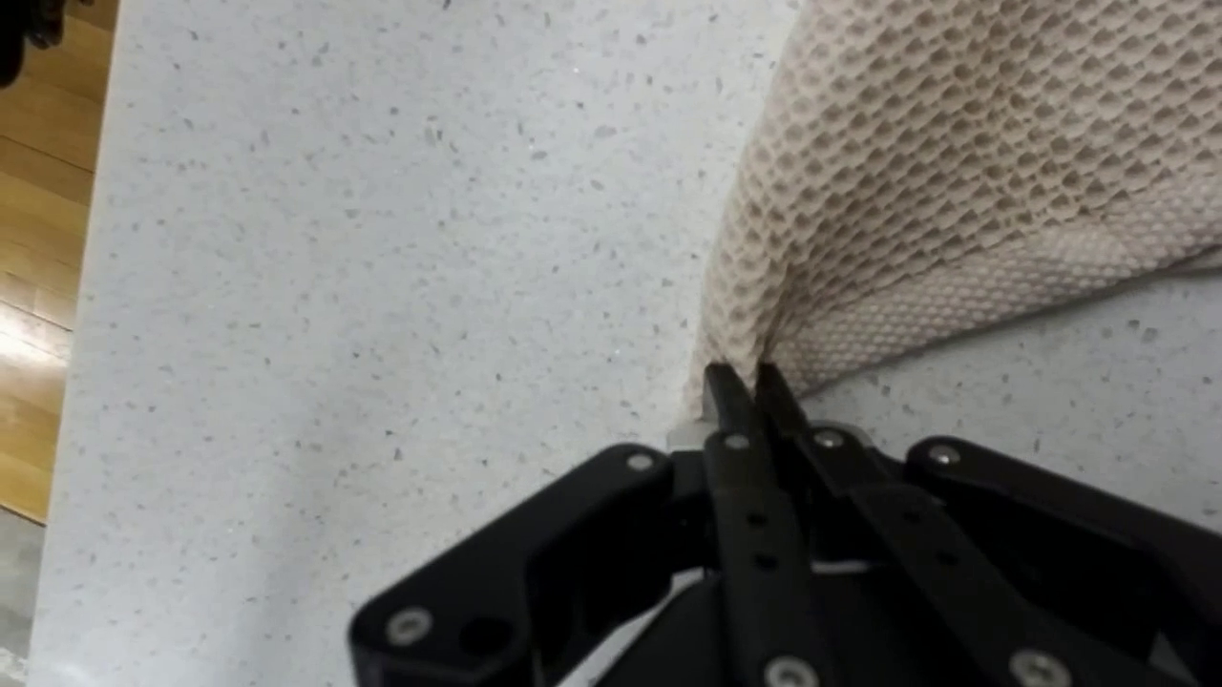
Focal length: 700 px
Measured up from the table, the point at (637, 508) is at 7.5 cm.
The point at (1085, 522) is 7.3 cm above the table.
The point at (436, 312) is 0.0 cm above the table.
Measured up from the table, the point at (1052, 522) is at 7.2 cm.
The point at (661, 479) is 7.0 cm above the table.
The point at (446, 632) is 10.8 cm above the table.
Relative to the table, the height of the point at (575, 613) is 8.7 cm.
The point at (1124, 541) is 7.7 cm above the table.
